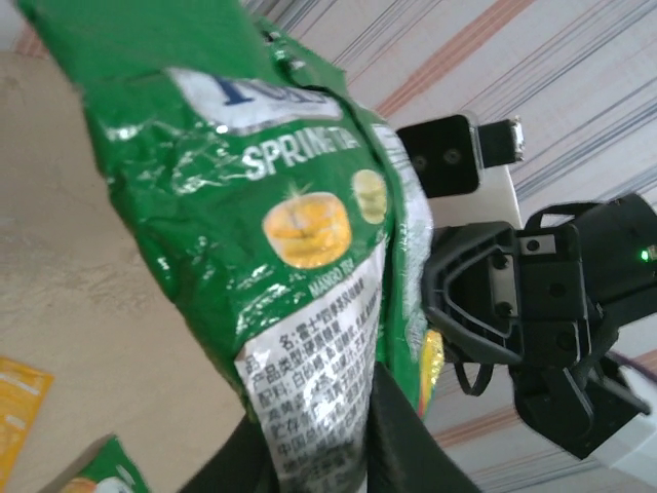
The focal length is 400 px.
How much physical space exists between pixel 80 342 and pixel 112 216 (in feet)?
0.54

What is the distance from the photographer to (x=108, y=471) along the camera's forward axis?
1.030ft

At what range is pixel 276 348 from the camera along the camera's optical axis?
6.1 centimetres

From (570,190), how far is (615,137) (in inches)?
3.35

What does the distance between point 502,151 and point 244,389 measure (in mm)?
198

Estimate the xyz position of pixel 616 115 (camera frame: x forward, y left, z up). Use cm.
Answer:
(52.5, -38.7, 17.0)

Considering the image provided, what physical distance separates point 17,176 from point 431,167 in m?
0.42

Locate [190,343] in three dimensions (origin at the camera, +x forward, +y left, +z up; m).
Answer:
(0.460, 0.154, -0.115)

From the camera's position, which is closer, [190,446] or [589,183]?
[190,446]

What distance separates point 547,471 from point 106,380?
67.4 centimetres

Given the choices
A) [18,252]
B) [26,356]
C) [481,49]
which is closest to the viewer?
[26,356]

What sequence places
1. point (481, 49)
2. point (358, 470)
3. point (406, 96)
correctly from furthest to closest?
point (406, 96)
point (481, 49)
point (358, 470)

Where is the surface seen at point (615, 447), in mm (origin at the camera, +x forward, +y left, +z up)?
(263, -193, -135)

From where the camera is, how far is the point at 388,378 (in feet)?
0.28

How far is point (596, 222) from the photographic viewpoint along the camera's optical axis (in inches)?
9.50

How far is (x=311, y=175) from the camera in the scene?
0.07 m

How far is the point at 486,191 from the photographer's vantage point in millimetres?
218

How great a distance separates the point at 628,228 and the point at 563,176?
0.38 metres

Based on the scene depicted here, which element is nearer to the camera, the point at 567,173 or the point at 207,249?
the point at 207,249

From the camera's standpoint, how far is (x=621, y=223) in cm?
23.6

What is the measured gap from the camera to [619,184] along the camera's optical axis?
0.54 meters

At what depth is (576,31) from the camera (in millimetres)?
525

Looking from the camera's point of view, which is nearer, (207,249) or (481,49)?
(207,249)
